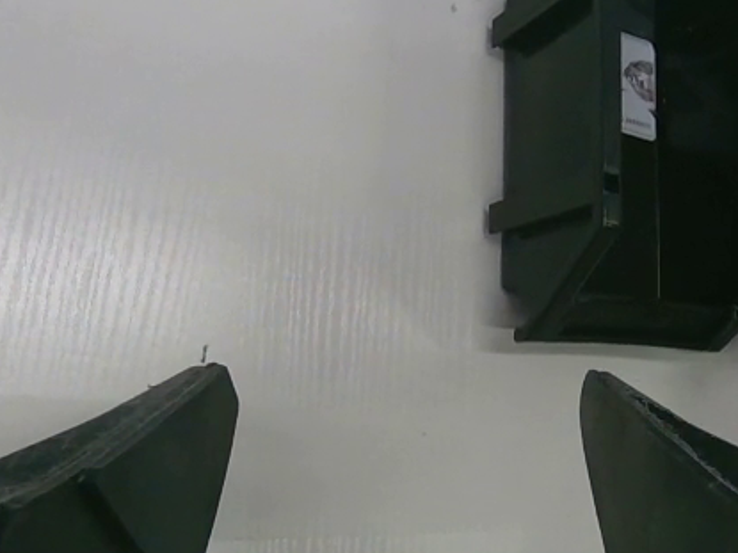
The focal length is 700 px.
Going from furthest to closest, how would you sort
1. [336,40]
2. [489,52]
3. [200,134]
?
[489,52] > [336,40] > [200,134]

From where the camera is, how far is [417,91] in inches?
12.19

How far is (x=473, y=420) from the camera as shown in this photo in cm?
30.2

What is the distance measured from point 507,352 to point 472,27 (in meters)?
0.152

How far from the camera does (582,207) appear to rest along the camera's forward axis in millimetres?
254

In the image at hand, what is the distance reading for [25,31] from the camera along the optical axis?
250 mm

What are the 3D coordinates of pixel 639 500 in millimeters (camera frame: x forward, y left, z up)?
(101, -41, -34)

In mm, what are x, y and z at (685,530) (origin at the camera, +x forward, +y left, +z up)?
(82, -39, -32)

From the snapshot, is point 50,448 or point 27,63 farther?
point 27,63

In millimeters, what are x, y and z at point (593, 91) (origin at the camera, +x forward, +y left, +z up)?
(254, -83, 69)

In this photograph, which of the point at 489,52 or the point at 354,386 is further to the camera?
the point at 489,52

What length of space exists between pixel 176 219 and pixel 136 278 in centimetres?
2.6

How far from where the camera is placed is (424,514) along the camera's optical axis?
28.7 cm

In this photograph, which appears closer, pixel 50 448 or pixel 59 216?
pixel 50 448

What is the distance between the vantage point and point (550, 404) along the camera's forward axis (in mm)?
319

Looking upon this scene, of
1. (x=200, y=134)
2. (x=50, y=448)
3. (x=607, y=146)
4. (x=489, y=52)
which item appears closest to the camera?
(x=50, y=448)

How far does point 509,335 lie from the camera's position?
0.315 metres

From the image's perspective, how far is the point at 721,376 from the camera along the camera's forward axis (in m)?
0.368

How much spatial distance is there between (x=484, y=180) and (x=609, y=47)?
0.277 ft

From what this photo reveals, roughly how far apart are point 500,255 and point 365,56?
10.6cm

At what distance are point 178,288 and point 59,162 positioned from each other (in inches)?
2.30

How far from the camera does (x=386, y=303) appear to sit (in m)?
0.292

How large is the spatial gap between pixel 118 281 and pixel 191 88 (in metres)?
0.078
